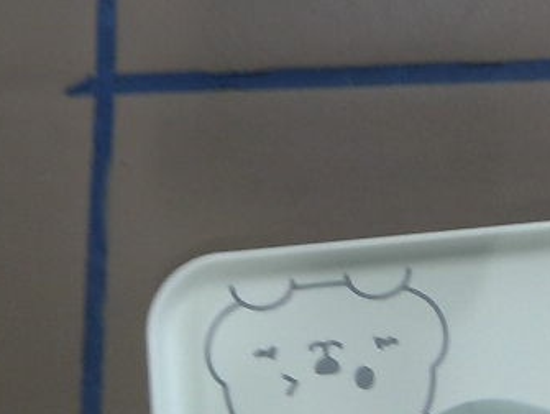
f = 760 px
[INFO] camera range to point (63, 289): 344 mm.
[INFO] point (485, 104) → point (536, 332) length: 98 mm.
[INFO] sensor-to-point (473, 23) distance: 324 mm.
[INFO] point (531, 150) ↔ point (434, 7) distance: 75 mm.
